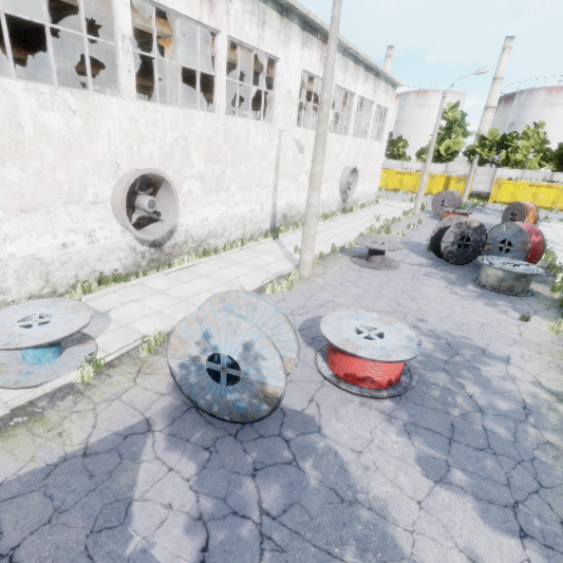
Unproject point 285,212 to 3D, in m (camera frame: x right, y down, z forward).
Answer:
(0.16, -3.87, 19.25)

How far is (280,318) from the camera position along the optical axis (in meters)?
5.69

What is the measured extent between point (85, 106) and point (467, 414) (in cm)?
1141

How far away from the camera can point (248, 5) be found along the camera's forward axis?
1286cm

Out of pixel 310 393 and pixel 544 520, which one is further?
pixel 310 393

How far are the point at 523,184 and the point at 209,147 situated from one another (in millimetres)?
39214

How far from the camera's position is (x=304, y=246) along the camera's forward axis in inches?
485

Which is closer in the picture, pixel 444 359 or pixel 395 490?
pixel 395 490

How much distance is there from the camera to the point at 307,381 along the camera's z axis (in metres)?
6.93

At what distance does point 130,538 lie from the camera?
3.82m

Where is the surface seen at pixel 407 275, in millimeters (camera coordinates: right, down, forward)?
(4970, -243, 13936)

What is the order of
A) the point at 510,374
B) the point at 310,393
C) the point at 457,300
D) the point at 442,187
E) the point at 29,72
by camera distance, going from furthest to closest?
the point at 442,187 → the point at 29,72 → the point at 457,300 → the point at 510,374 → the point at 310,393

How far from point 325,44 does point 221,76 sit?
8816 millimetres

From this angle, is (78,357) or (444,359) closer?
(78,357)

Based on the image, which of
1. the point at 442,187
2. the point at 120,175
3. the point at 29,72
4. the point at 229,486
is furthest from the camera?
the point at 442,187

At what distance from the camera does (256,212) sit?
16737 mm

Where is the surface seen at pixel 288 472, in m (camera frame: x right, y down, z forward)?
(0.09, 2.81, 4.91)

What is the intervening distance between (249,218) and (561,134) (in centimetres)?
7418

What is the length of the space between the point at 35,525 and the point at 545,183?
160 ft

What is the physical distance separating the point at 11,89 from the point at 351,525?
416 inches

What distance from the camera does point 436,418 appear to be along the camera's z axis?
6.33 m

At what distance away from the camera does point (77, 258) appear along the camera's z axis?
9479mm

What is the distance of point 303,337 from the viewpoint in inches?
338
